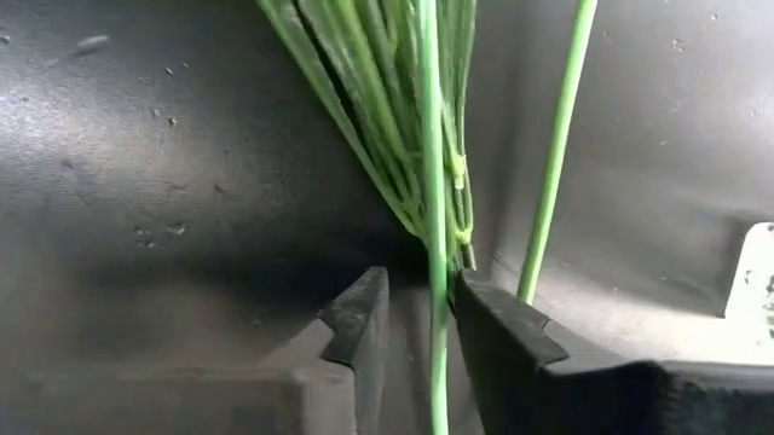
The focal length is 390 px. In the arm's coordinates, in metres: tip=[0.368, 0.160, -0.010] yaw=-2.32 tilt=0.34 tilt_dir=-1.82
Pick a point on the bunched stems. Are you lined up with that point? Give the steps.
Bunched stems: at (387, 121)
Where the gripper would land: (425, 288)
Gap right in the picture ≈ -0.013 m
Gap up in the picture ≈ 0.045 m
Picture right, in the arm's axes = (cos(yaw), sin(yaw)) = (cos(-2.32), sin(-2.32)) = (-0.681, -0.732)
Picture up, in the arm's axes = (-sin(yaw), cos(yaw)) = (0.732, -0.681)
Move = gap right · picture right + gap up · picture up = -0.013 · (-0.681, -0.732) + 0.045 · (0.732, -0.681) = (0.042, -0.021) m
New position = tip + move = (0.368, 0.160) + (0.042, -0.021) = (0.410, 0.139) m
Distance to move = √(0.042² + (-0.021)²) = 0.047 m
Lined up (within 0.02 m)? 0.047 ≥ 0.02, so no
